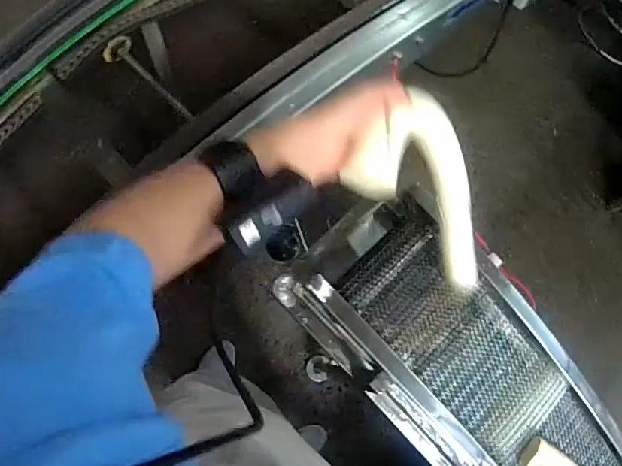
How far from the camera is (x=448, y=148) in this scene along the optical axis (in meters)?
0.497

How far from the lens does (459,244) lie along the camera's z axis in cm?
56.7

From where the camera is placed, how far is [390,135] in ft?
1.343

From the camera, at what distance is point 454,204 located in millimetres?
541

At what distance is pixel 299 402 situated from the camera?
1368 mm

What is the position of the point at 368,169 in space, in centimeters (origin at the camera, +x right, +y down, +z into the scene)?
(5.0, -5.6, 40.5)

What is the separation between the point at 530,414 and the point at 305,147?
523 millimetres

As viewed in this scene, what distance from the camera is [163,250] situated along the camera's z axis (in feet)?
1.036

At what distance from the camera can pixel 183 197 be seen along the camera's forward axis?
324 millimetres

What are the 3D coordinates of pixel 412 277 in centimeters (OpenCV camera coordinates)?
(14.4, 6.1, 64.1)

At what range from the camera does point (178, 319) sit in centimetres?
129.8

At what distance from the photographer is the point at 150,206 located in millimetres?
312

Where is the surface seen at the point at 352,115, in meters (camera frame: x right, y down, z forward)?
(0.037, -0.104, 0.399)

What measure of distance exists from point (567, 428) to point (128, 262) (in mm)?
678
